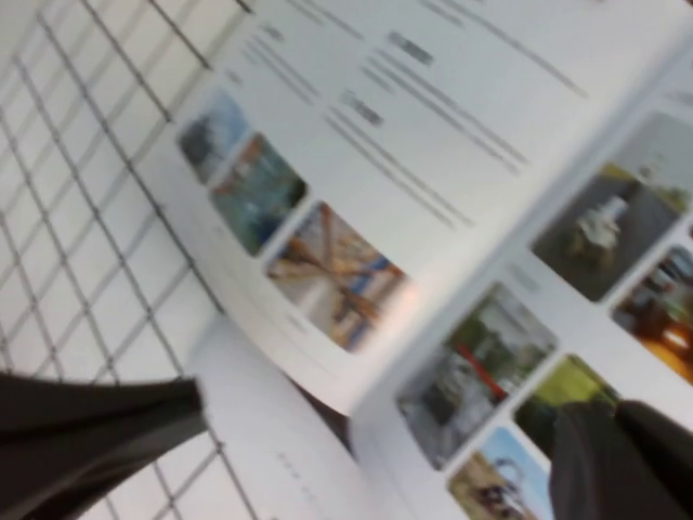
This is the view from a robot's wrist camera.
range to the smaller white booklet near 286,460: 0.29 meters.
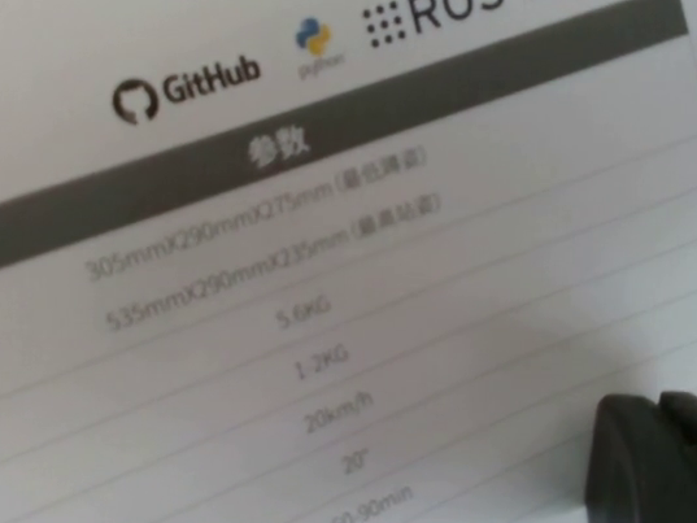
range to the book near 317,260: 0.11 meters.
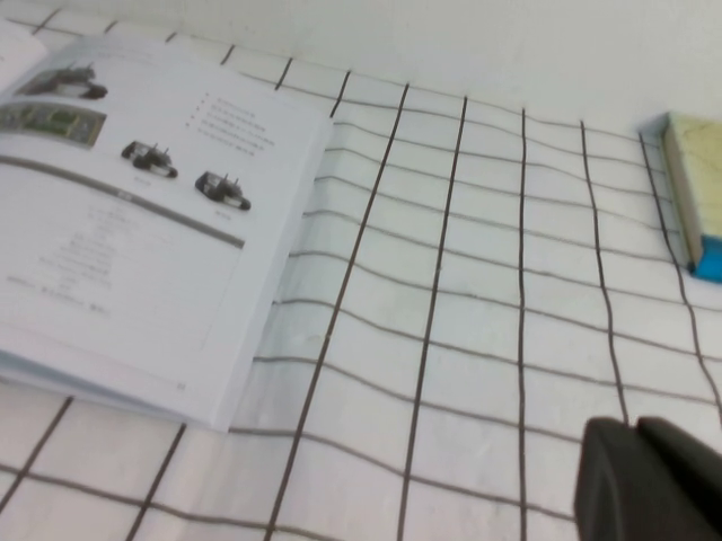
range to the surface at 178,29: 0.57 meters.
